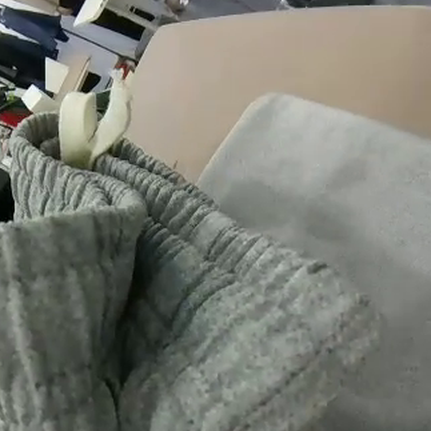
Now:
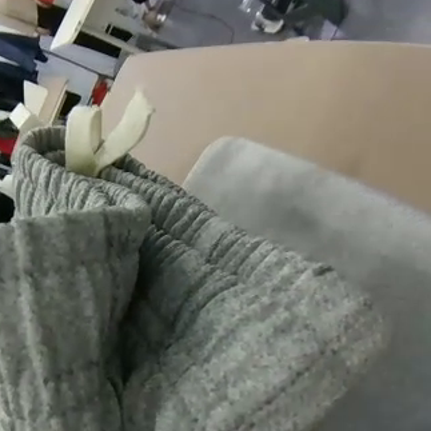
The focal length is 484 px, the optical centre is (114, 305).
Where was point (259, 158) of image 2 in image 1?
[306, 113]
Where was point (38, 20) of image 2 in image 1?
[59, 0]
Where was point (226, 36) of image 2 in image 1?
hidden
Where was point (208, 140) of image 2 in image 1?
[250, 100]
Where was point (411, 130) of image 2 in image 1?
out of view
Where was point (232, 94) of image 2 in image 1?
[275, 55]
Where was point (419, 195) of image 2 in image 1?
out of view
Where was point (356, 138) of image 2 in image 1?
[409, 92]
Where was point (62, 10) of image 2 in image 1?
out of view
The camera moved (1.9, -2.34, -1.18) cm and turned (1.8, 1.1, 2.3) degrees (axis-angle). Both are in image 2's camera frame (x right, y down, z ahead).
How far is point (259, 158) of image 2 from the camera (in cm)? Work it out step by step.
Same point in image 1: (306, 113)
Lens distortion: too large to triangulate
Depth ≈ 29.6 cm
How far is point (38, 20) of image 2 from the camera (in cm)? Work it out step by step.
Same point in image 1: (59, 0)
Lens distortion: too large to triangulate
Depth ≈ 353.8 cm
